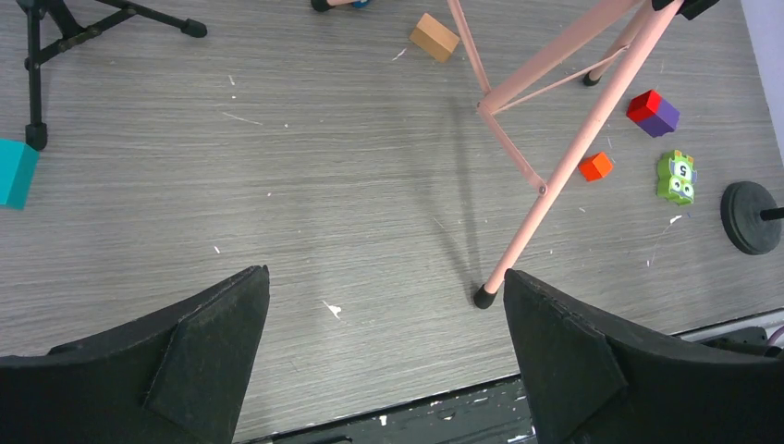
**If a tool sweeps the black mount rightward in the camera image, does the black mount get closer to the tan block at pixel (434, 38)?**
yes

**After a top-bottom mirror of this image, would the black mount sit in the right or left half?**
left

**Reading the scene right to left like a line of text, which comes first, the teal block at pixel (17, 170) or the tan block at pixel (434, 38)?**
the tan block

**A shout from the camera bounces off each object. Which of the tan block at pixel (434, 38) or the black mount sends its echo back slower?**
the tan block

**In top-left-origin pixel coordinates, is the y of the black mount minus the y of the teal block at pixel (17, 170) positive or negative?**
negative

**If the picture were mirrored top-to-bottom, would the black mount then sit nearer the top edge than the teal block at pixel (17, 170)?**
no

